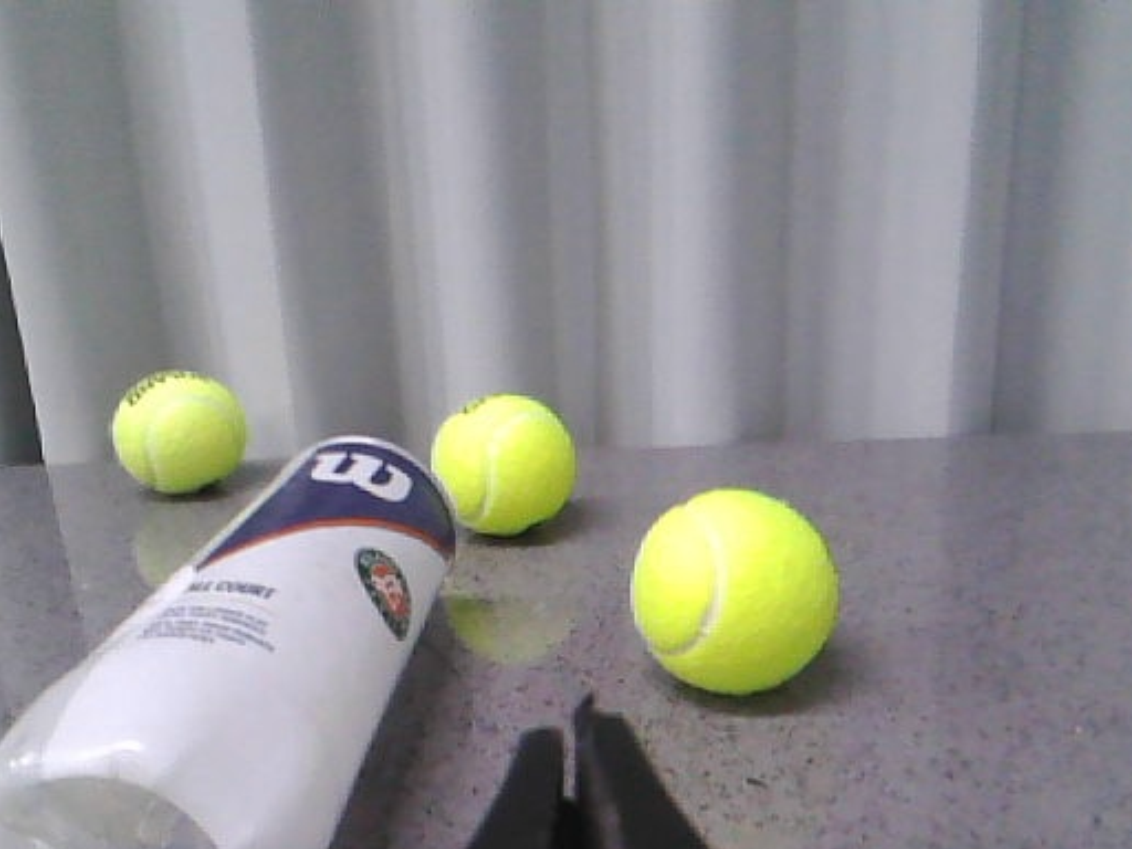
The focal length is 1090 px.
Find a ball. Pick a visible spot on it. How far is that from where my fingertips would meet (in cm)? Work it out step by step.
Where the fingertips would meet: pixel (584, 804), depth ≈ 11.7 cm
Ball: pixel (500, 460), depth ≈ 48.6 cm
Ahead = object depth − fingertip depth = 48.6 − 11.7 = 36.9 cm
Right of the fingertips ≈ -2.8 cm
Down from the fingertips ≈ -5.2 cm
Distance = √(ahead² + right² + down²) = √(36.9² + (-2.8)² + (-5.2)²) = 37.4 cm
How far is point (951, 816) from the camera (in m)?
0.295
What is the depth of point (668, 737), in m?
0.339
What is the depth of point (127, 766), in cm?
21.7
